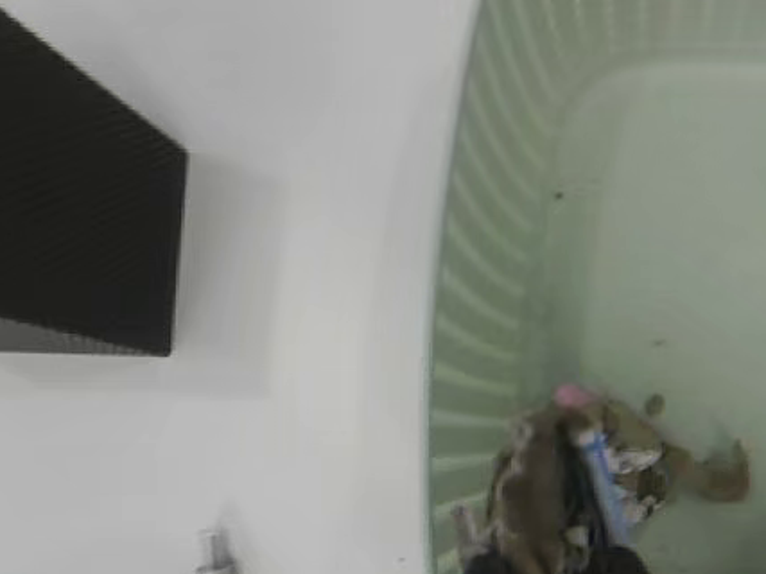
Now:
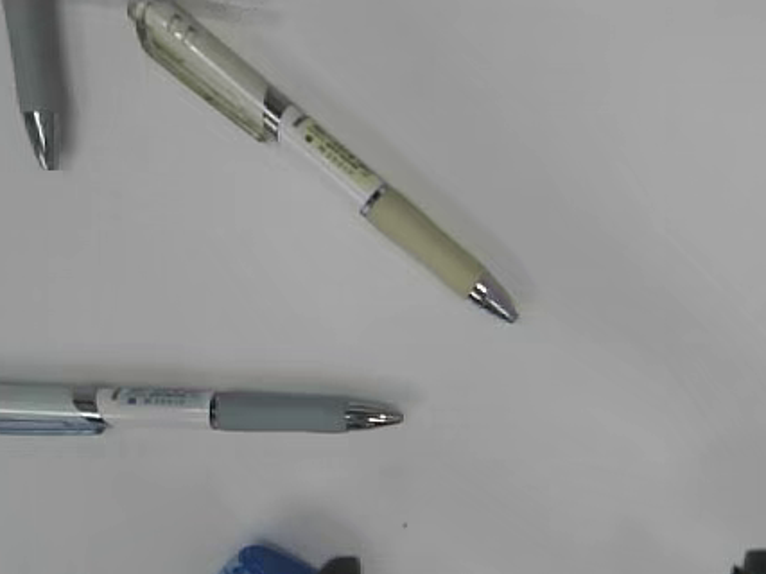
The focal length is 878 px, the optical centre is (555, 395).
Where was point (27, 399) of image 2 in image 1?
out of view
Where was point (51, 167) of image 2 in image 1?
out of view
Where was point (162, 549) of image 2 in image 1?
out of view
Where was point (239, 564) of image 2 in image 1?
out of view
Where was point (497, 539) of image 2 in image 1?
out of view
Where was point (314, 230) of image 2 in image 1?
out of view
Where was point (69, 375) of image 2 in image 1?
out of view
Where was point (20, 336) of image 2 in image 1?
out of view
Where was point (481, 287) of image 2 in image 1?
out of view
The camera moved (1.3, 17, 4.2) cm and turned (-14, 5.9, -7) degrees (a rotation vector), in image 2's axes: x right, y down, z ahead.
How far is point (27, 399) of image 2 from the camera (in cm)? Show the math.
In image 1: out of view, so can't triangulate
Estimated depth ≈ 26.3 cm
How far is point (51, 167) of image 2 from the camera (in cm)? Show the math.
In image 1: out of view, so can't triangulate
Estimated depth ≈ 25.6 cm
